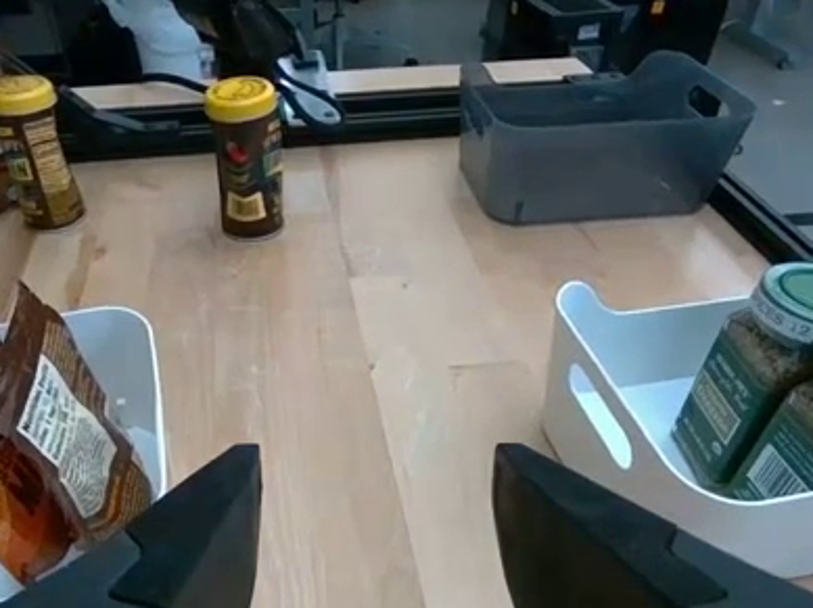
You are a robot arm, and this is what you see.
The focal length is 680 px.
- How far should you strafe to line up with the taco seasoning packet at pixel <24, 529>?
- left: 0.132 m
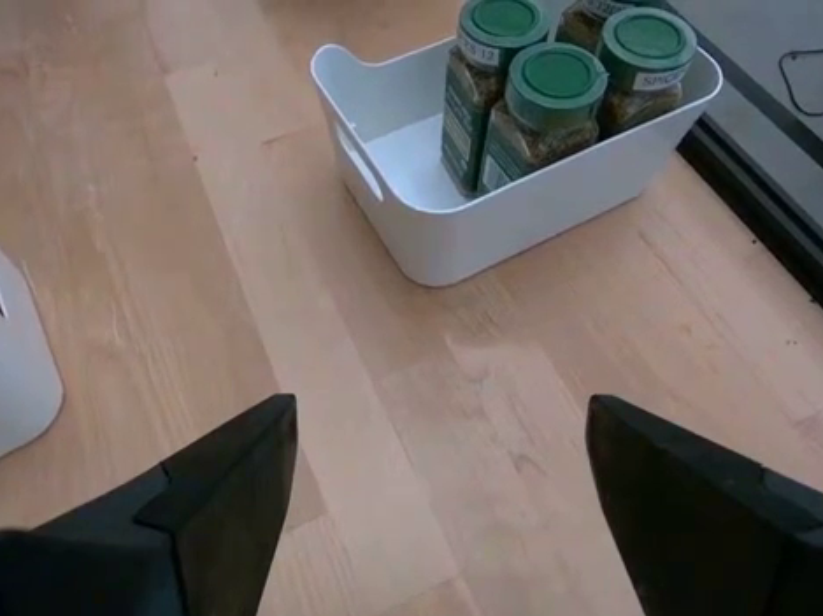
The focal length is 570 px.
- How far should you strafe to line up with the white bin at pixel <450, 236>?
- right: 0.018 m
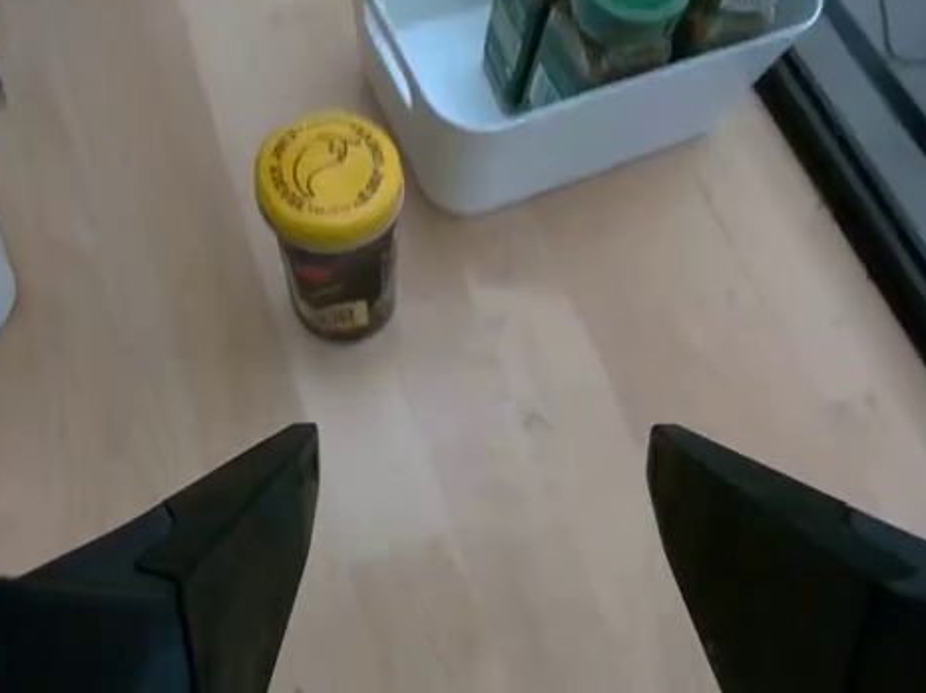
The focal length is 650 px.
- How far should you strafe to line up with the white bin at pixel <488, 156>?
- right: 0.016 m
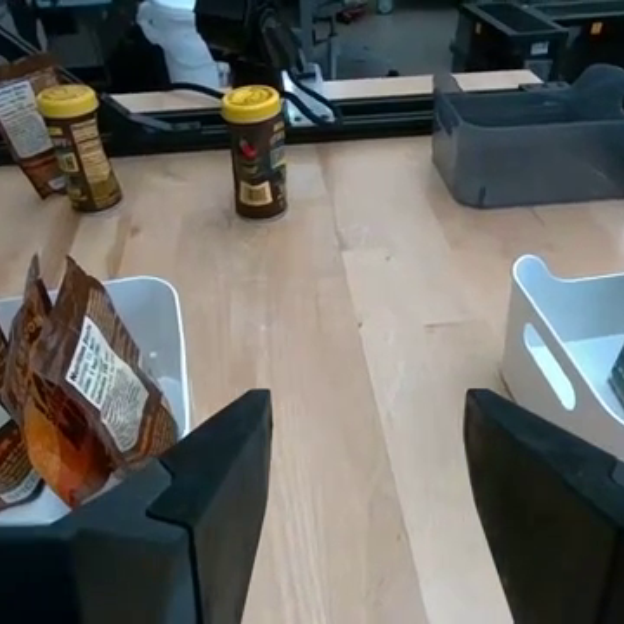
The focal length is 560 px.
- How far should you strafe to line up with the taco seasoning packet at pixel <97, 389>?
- left: 0.108 m
